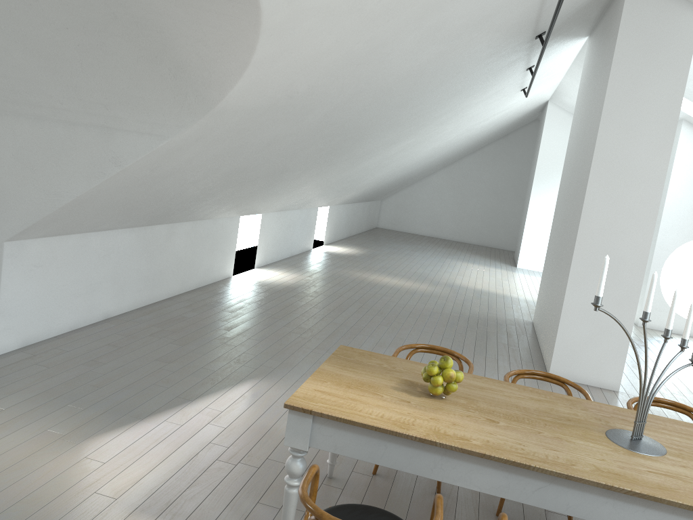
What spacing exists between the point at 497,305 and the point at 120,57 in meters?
7.54

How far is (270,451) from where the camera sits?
383 cm

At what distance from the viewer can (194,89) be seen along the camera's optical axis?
385 centimetres

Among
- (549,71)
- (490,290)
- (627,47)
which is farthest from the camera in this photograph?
(490,290)

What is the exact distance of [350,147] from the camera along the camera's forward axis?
25.4ft

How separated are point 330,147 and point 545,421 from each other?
190 inches

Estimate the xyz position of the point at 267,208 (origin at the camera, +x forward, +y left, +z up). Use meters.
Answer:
(9.42, 1.24, 0.52)

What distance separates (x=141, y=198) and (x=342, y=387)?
309 cm

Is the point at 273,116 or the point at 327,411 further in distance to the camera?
the point at 273,116

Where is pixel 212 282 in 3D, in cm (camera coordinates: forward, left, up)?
(827, 184, -55)

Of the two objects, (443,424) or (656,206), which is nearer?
(443,424)

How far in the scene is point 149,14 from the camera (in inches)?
129

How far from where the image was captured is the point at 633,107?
5931mm

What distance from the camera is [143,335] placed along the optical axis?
223 inches

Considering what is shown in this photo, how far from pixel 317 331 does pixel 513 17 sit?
12.3 ft

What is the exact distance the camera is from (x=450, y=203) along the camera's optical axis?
19.3 meters

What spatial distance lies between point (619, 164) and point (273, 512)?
4.75m

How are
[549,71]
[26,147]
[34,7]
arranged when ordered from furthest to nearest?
1. [549,71]
2. [26,147]
3. [34,7]

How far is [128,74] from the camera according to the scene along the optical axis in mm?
3846

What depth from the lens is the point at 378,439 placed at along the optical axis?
102 inches

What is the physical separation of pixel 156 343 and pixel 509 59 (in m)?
5.15

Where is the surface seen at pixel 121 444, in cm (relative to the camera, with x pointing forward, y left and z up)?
(364, 137, -123)
